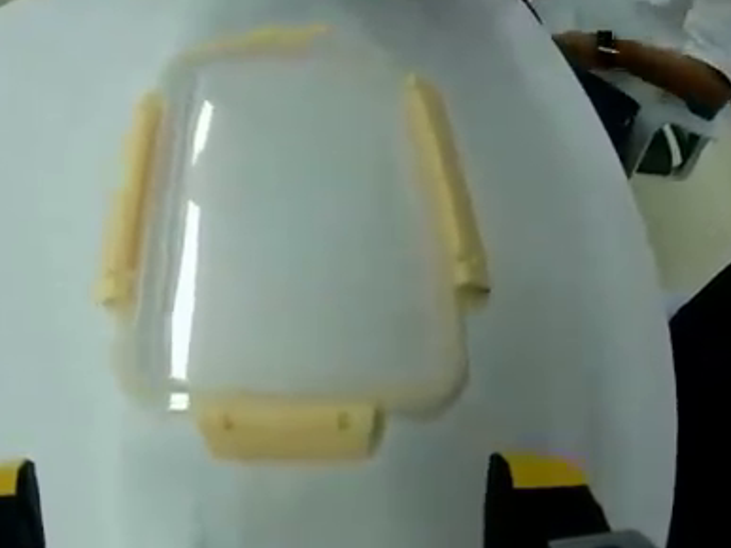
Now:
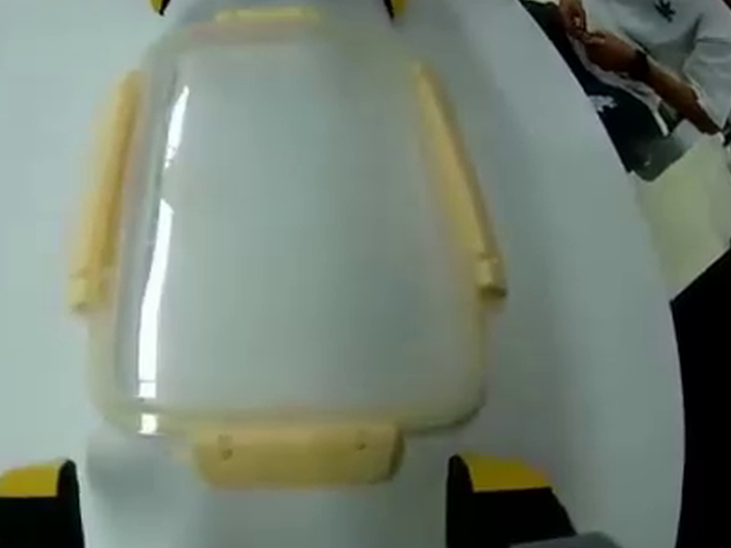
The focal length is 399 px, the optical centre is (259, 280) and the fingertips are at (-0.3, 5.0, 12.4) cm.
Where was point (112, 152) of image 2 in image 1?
[135, 165]
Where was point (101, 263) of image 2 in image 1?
[127, 264]
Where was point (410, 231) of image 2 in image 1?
[399, 235]
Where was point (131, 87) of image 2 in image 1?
[151, 108]
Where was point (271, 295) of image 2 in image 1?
[276, 291]
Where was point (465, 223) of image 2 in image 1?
[447, 228]
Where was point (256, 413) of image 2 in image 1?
[262, 394]
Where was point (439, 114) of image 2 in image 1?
[432, 126]
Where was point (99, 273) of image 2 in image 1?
[125, 272]
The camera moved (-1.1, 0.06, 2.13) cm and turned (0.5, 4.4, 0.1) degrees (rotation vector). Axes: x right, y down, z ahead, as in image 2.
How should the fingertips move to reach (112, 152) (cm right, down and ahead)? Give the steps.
Match in image 1: (135, 165)
Lens distortion: too large to triangulate
Estimated depth ≈ 15.9 cm
Right of the camera ≈ -6.4 cm
Down from the camera ≈ -5.6 cm
Offset = (right, down, depth) - fingertips = (-6.4, -5.6, 15.9) - (-0.3, 5.0, 12.4) = (-6.1, -10.6, 3.5) cm
Between the fingers? no
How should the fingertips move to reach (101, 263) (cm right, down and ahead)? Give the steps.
Match in image 1: (127, 264)
Lens distortion: small
With the camera's turn undone = (127, 264) rotated by (-0.5, -4.4, -0.1) degrees = (92, 267)
Shift in x = 92 - 101 = -9 px, too small to triangulate
Estimated depth ≈ 14.5 cm
Right of the camera ≈ -6.1 cm
Down from the camera ≈ -0.6 cm
Offset = (right, down, depth) - fingertips = (-6.1, -0.6, 14.5) - (-0.3, 5.0, 12.4) = (-5.8, -5.6, 2.1) cm
Between the fingers? no
